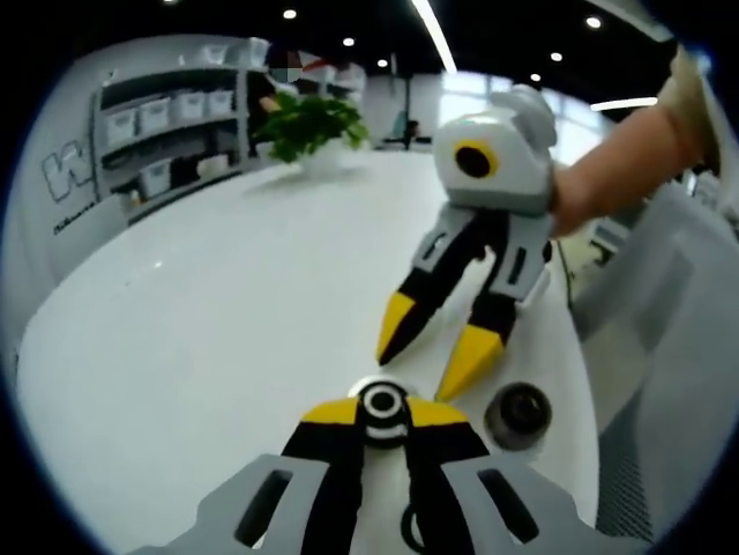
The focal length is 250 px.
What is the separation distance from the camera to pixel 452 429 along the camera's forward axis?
7.4 centimetres

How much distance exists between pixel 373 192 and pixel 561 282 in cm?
44.0

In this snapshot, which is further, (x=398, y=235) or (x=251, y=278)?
(x=398, y=235)

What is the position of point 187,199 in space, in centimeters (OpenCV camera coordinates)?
(-75.1, -33.2, 70.5)

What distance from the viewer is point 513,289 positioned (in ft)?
0.400

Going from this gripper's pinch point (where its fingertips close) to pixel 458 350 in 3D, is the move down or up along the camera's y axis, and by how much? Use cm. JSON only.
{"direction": "up", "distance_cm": 2.3}

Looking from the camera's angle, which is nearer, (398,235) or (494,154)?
(494,154)

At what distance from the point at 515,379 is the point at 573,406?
5.5 cm

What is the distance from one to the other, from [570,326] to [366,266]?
0.757 ft

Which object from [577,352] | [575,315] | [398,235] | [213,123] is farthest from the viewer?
[213,123]

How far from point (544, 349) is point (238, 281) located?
0.317m

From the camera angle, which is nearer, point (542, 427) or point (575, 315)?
point (542, 427)

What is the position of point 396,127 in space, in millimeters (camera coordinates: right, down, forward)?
(140, -1256, 1690)

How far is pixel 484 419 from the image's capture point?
12.7 cm

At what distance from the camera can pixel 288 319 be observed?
20.3 cm

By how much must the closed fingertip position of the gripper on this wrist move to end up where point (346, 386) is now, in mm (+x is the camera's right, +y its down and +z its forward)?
(-25, 9, 36)

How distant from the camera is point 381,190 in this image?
0.570 m

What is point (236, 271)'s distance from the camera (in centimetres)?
26.9

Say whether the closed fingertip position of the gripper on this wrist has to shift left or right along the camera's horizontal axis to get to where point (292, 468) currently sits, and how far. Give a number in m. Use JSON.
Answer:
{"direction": "left", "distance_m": 0.029}

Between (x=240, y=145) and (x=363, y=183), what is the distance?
1.892 m

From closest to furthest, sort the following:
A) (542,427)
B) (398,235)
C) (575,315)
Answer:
1. (542,427)
2. (575,315)
3. (398,235)

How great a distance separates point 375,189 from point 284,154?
0.329 meters

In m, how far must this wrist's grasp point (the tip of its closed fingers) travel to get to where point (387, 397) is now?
0.011

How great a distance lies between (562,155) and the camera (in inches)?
127.02

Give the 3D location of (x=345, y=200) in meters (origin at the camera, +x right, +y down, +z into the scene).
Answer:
(-0.070, -0.176, 0.494)

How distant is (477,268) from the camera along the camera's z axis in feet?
0.891

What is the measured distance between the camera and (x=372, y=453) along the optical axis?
113 millimetres
